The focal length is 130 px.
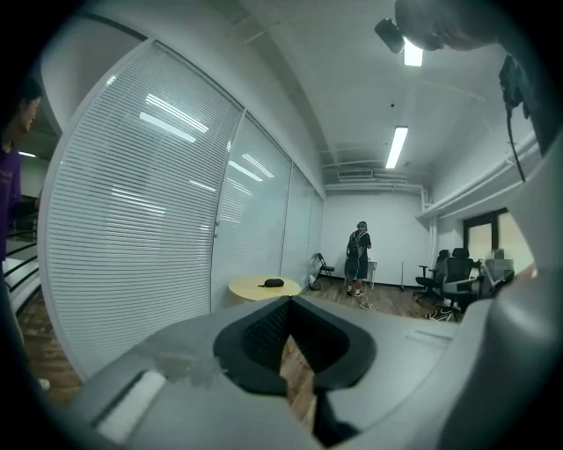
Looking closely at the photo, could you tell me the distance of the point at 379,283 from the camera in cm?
312.1

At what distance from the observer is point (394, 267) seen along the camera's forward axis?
300.7 centimetres

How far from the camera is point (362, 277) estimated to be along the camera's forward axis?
8.527 feet

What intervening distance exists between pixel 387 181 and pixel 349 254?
235.4cm

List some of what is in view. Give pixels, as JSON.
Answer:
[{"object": "case", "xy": [274, 282]}]

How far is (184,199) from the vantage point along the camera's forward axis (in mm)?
780

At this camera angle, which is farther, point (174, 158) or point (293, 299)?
point (174, 158)

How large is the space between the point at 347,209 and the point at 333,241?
3.486ft

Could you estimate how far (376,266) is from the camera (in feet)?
10.60

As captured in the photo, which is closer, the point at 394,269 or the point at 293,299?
the point at 293,299

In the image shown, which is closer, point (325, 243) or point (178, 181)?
point (178, 181)

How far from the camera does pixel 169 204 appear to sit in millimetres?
693

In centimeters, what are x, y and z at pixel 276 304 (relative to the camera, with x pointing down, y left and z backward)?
(5.9, 0.6, -9.3)

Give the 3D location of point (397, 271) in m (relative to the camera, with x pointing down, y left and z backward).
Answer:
(1.234, -3.156, -2.956)

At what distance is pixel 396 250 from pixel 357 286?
1670 millimetres

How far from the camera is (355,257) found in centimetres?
266.1

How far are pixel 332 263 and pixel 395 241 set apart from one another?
1.95 meters

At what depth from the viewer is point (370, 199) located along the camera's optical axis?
11.516 ft
